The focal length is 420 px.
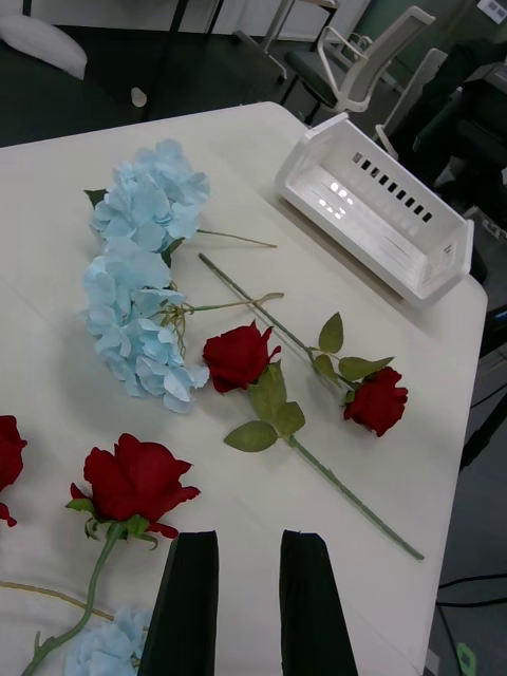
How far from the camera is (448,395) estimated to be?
0.68 meters

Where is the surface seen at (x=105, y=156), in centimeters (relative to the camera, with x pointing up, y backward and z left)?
(26.0, -58.8, 20.9)

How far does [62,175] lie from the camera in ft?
1.73

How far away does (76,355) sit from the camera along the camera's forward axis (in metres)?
0.40

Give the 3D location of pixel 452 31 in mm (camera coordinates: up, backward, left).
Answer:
(3292, -4381, -2153)

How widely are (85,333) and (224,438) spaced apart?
0.584ft

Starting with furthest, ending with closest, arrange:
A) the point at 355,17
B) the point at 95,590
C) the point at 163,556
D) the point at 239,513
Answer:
the point at 355,17
the point at 239,513
the point at 163,556
the point at 95,590

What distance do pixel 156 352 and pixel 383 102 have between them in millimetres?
5411

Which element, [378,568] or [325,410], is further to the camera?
[325,410]

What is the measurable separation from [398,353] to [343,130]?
1.631ft

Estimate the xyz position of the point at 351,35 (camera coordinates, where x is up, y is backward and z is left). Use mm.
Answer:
(3296, -4447, -1085)

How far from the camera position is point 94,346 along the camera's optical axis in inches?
16.32

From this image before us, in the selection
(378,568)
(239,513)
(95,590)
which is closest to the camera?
(95,590)

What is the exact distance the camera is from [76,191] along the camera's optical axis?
0.52 metres

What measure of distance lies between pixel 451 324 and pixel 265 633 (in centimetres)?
67.7

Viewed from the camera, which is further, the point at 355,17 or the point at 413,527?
the point at 355,17

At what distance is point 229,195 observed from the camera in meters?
0.69

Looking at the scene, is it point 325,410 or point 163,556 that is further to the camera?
point 325,410

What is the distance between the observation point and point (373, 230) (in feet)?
2.86

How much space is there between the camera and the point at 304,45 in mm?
4044

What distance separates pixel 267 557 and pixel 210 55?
136.26 inches

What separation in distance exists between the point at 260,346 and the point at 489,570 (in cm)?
156.0

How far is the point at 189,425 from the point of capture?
0.42 meters
